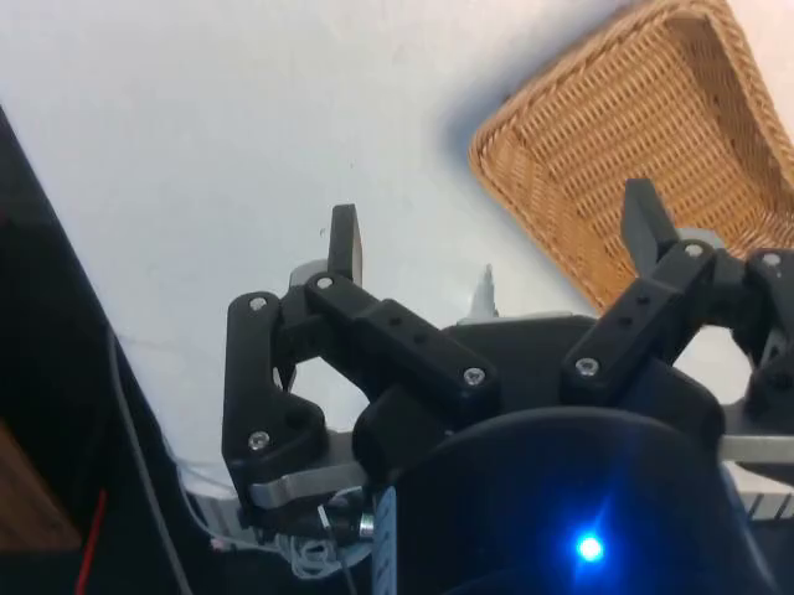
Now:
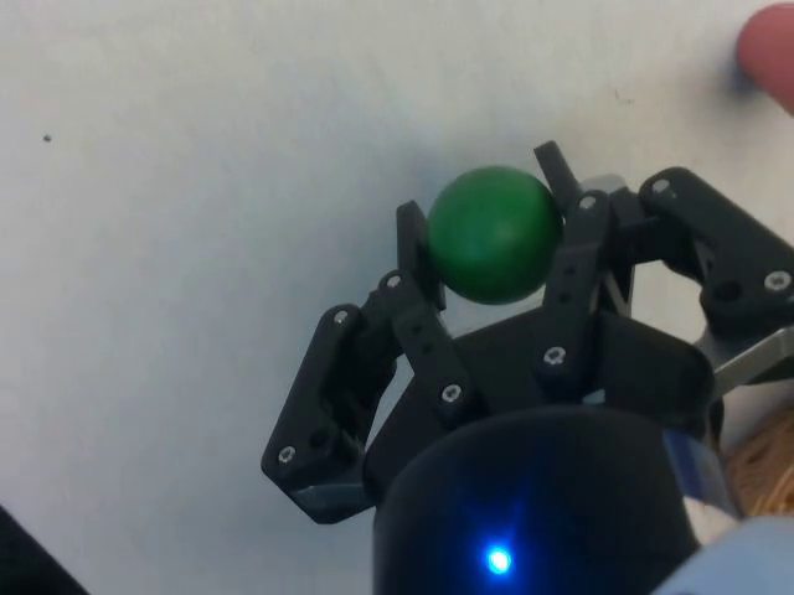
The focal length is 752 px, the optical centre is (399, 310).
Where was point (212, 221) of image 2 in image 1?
out of view
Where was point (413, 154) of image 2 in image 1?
out of view
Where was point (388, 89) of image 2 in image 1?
out of view
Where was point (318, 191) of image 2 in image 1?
out of view
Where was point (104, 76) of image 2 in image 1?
out of view
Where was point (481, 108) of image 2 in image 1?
out of view
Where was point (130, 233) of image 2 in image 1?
out of view
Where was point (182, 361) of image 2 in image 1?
out of view
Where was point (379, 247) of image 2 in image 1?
out of view
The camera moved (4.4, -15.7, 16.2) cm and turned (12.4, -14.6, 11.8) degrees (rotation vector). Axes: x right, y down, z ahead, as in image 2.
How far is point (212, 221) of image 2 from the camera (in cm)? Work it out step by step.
Same point in image 1: out of view, so can't triangulate
Depth ≈ 33.5 cm
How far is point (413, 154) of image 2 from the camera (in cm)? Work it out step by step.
Same point in image 1: out of view, so can't triangulate
Depth ≈ 31.2 cm
